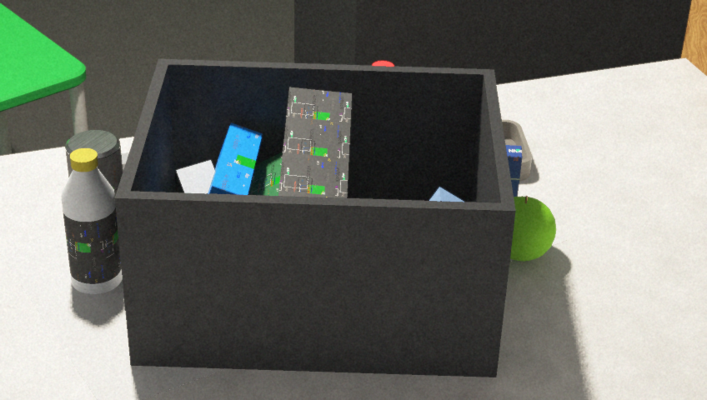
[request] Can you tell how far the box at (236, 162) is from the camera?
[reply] 1.46 m.
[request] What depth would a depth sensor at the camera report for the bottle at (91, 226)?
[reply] 1.46 m.
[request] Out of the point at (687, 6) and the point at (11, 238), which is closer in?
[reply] The point at (11, 238).
